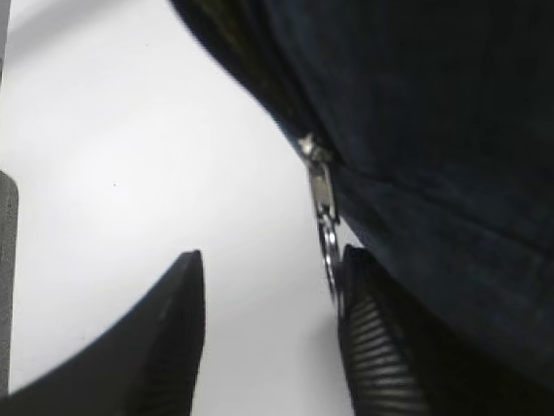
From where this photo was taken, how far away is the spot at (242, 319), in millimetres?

190 mm

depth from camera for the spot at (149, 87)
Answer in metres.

0.302 m

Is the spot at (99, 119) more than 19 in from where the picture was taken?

No

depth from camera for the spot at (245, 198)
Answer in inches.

8.8 in

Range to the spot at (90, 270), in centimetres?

23.3 cm

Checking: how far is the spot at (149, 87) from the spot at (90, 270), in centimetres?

12.7 cm

